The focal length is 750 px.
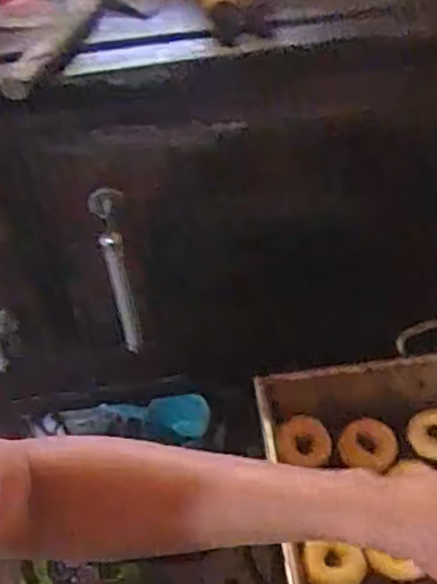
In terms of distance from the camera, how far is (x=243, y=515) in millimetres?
480

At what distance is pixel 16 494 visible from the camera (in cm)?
49.0

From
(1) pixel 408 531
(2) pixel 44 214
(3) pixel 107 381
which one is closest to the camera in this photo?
(1) pixel 408 531

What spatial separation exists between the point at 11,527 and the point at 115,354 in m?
0.647

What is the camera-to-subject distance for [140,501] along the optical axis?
1.594ft

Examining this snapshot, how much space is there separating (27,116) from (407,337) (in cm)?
52.6

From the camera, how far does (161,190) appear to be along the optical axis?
2.973ft

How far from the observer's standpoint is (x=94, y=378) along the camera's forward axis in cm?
117.7

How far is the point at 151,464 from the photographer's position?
49.2cm

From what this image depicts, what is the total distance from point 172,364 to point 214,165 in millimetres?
372

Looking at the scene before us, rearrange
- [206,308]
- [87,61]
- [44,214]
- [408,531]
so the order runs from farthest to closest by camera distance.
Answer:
[206,308], [44,214], [87,61], [408,531]

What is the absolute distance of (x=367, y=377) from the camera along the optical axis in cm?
93.2

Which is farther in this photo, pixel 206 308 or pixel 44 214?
pixel 206 308

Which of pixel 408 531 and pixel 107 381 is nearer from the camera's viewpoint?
pixel 408 531

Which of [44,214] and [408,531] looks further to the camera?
[44,214]

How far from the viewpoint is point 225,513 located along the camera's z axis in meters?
0.480

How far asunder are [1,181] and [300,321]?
46.1 cm

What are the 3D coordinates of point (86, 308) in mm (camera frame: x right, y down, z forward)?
(-187, 25, 1068)

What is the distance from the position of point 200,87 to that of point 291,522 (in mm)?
542

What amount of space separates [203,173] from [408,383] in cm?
36.9

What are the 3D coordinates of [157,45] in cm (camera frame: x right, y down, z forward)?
(-6.6, -26.7, 85.9)

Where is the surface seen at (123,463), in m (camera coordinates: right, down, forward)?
(-0.064, 0.115, 0.495)

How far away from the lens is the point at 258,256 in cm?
100.0
